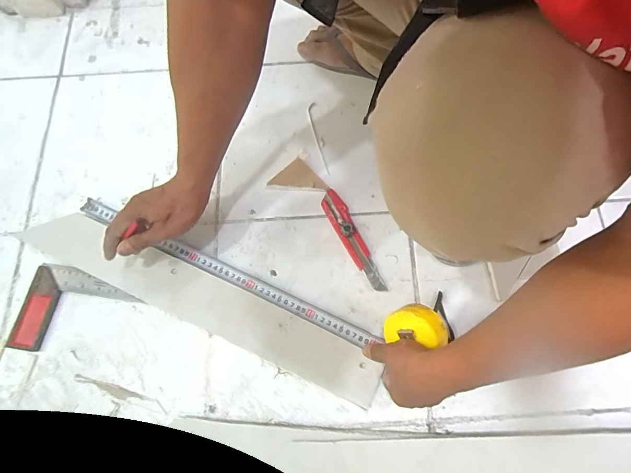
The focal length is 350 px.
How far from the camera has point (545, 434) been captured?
0.40 metres

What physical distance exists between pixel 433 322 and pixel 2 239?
0.64 m

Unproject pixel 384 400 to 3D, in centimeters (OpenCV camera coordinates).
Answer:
(9.4, 21.9, 46.6)

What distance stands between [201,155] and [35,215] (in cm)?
34.4

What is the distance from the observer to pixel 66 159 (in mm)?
619

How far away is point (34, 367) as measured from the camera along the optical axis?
1.726 ft

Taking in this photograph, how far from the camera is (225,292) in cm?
52.4

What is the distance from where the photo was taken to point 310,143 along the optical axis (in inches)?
23.17

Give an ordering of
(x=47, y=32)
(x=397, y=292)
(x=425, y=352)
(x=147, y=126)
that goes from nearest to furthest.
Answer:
(x=425, y=352) → (x=397, y=292) → (x=147, y=126) → (x=47, y=32)

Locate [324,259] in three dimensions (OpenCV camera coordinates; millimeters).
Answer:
(15, 35, 530)

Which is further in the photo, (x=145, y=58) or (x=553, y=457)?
(x=145, y=58)

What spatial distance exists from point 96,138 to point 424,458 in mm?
694

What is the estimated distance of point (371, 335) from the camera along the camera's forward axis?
484 mm

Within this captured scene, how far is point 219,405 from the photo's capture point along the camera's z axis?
0.49 m

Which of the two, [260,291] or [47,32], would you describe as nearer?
[260,291]

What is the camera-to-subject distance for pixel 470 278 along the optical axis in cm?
49.6

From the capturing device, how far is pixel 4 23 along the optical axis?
727 mm

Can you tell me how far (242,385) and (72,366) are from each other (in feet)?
0.77

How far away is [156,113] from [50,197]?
0.21 m

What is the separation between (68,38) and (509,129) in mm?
822

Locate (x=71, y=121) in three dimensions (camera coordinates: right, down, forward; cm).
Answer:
(-41.3, -19.7, 65.0)

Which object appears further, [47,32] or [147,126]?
[47,32]

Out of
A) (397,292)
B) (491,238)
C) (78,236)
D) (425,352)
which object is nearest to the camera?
(491,238)
